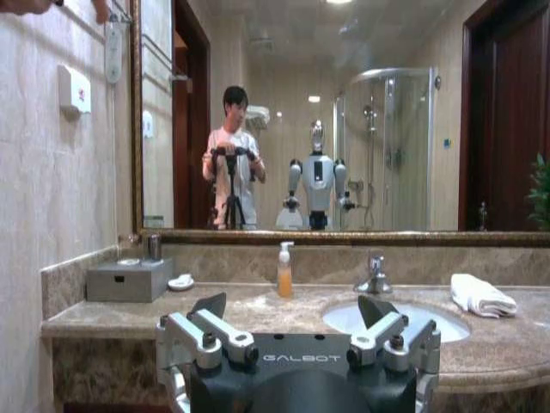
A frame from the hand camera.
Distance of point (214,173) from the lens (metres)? 2.17 metres
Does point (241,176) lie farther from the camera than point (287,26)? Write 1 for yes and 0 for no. 0
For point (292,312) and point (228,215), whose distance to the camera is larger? point (228,215)
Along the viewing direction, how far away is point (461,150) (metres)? 2.23 metres
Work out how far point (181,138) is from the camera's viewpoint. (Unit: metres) 2.36 metres
